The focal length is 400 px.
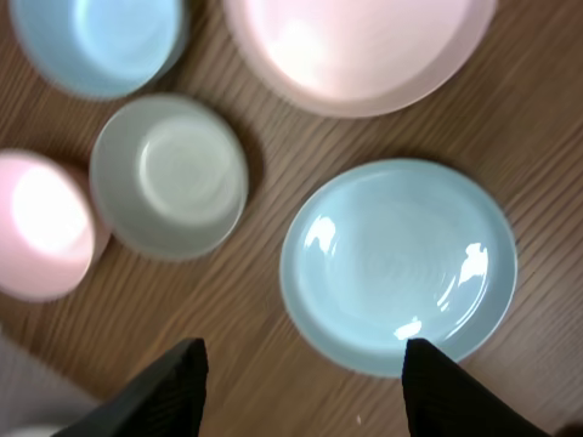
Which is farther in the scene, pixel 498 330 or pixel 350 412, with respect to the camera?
pixel 350 412

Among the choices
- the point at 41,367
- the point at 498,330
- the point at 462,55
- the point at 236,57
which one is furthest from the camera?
the point at 41,367

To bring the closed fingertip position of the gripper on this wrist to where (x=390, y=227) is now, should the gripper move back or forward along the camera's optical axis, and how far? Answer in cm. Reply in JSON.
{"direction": "forward", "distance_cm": 23.0}

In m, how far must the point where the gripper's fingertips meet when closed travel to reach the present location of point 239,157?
0.246

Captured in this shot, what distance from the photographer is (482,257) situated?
319 mm

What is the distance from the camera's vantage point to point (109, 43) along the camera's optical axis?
12.40 inches

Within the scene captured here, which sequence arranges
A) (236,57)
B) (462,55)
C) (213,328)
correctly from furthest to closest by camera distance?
(213,328), (236,57), (462,55)

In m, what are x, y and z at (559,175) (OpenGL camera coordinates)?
(0.206, 0.033, -0.297)

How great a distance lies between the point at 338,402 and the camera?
37.5cm

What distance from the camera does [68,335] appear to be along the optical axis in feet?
1.298

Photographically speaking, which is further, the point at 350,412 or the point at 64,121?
the point at 350,412

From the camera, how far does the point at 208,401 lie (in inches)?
15.53

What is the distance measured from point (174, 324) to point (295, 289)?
4.89 inches

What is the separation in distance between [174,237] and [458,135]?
0.251 metres

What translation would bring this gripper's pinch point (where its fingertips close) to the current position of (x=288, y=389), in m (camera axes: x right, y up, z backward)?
(-0.004, -0.129, -0.283)

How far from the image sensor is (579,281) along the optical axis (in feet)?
1.033

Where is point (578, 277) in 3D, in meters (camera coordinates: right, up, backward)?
(0.234, -0.048, -0.314)

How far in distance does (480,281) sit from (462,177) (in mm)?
89

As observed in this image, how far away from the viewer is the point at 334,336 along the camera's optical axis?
35.6cm

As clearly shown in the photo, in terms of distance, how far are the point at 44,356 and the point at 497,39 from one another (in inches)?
19.76

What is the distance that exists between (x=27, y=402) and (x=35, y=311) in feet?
0.371

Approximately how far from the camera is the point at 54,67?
0.947ft

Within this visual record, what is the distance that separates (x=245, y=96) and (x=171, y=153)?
0.079m

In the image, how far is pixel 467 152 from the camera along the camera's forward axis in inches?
11.85

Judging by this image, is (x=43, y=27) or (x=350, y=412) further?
(x=350, y=412)

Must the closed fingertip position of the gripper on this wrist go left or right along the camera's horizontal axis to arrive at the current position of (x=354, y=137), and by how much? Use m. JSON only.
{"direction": "right", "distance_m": 0.048}

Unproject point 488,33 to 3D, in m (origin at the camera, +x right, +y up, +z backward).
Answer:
(0.142, 0.133, -0.278)
